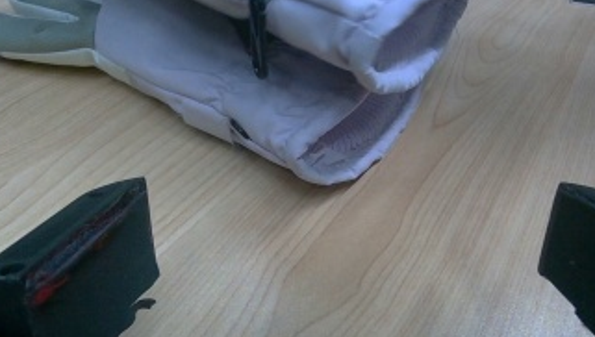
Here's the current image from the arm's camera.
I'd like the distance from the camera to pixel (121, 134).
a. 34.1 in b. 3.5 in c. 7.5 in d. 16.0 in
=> c
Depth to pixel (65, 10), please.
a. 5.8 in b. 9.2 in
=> b
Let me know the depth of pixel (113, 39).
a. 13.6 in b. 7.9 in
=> b
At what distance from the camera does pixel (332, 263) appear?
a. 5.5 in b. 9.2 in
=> a
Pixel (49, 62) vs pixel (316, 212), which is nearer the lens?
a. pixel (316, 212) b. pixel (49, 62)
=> a
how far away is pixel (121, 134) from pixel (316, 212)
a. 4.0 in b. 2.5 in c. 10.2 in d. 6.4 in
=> a
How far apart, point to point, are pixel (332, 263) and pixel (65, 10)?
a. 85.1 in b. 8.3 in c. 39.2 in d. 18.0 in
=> b
